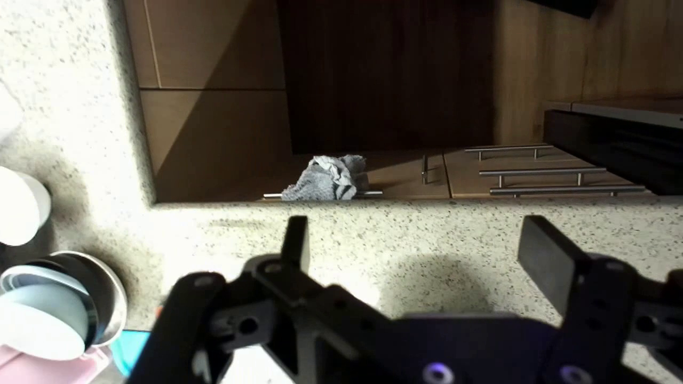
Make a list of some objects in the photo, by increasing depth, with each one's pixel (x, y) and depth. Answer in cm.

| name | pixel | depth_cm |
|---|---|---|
| white bowl | [15, 277] | 58.2 |
| white bowl | [48, 321] | 58.2 |
| white cup | [25, 204] | 59.4 |
| white cup | [11, 113] | 62.9 |
| gray cloth | [325, 177] | 63.6 |
| wooden drawer | [201, 144] | 80.9 |
| wooden drawer | [213, 44] | 86.5 |
| wooden drawer | [398, 175] | 88.5 |
| wooden drawer | [463, 168] | 91.2 |

